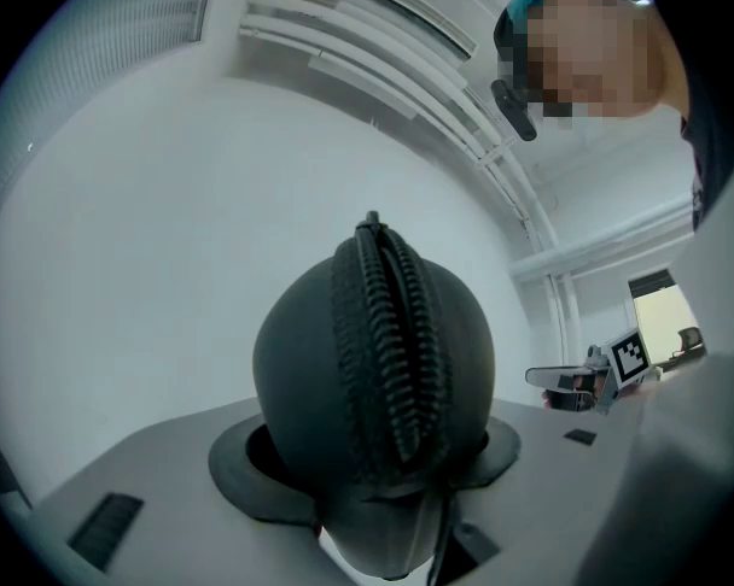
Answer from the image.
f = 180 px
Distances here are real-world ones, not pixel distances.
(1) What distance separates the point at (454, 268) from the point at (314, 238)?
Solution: 789 millimeters.
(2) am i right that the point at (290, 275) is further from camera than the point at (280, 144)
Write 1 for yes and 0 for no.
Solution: 0
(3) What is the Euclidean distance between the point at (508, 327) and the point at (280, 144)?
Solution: 1871 millimeters.
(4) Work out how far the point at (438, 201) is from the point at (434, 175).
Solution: 325 millimeters.
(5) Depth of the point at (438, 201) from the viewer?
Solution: 1150 millimeters.
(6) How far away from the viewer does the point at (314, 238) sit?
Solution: 603 millimeters.
